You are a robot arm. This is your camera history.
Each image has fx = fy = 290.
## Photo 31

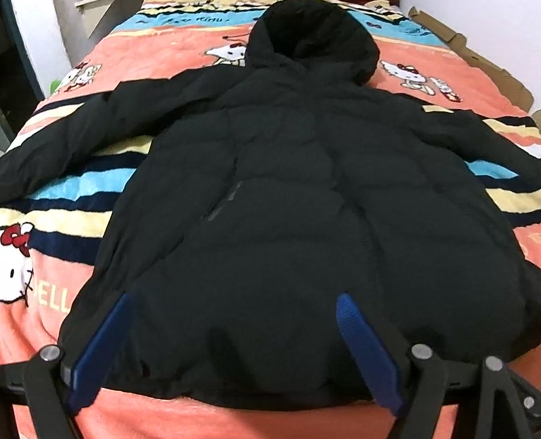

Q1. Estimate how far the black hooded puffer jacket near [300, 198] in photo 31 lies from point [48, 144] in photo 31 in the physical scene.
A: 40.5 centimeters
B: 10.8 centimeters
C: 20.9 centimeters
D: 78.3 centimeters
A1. A: 40.5 centimeters

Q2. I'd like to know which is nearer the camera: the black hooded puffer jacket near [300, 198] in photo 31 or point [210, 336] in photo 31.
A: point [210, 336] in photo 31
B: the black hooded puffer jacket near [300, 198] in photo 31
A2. A: point [210, 336] in photo 31

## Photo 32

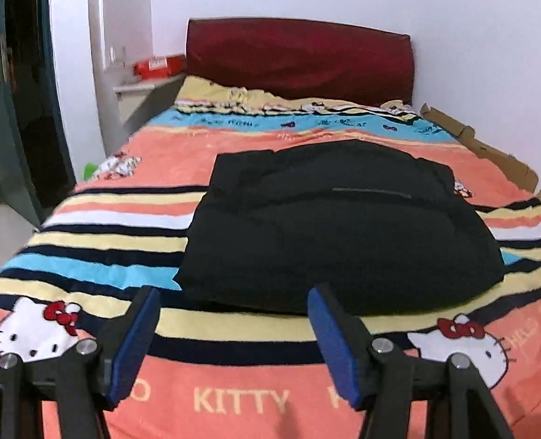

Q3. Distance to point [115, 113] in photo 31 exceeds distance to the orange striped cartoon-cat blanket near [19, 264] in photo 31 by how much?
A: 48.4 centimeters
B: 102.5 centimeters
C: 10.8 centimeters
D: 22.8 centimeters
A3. C: 10.8 centimeters

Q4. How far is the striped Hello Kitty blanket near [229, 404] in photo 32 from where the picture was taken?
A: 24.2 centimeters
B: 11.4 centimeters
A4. A: 24.2 centimeters

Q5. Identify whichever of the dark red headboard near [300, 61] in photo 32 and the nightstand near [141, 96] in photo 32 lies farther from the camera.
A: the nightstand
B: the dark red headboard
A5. B: the dark red headboard

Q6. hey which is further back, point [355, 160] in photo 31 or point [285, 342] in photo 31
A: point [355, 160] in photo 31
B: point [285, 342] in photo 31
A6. A: point [355, 160] in photo 31

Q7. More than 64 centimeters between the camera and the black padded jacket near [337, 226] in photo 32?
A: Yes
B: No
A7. B: No

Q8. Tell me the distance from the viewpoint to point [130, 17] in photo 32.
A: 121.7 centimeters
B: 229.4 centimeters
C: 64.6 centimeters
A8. A: 121.7 centimeters

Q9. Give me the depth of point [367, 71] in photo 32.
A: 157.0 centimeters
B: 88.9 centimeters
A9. A: 157.0 centimeters

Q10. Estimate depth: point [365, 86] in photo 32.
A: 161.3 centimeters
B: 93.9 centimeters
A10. A: 161.3 centimeters

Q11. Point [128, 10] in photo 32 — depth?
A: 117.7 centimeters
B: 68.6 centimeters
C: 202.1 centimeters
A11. A: 117.7 centimeters

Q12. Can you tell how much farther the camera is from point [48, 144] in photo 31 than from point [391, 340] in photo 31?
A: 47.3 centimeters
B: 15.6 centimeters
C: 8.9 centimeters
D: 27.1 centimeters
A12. D: 27.1 centimeters

